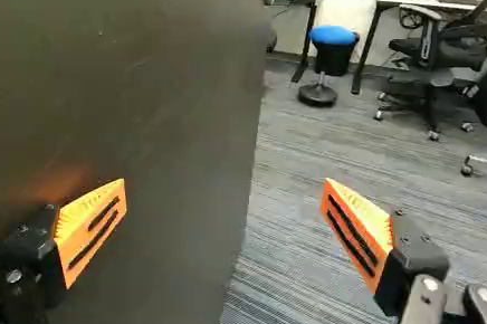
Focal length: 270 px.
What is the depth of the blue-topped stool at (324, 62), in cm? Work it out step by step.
True size ≈ 62.2 cm
Edge pixels: (309, 104), (337, 26)
Apparent size = √((337 − 309)² + (104 − 26)²) = 83 px
Distance = focal length × true size ÷ apparent size = 270 × 62.2 ÷ 83 = 202.3 cm
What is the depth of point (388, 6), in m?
2.245
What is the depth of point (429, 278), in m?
0.107
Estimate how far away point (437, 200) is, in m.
1.365
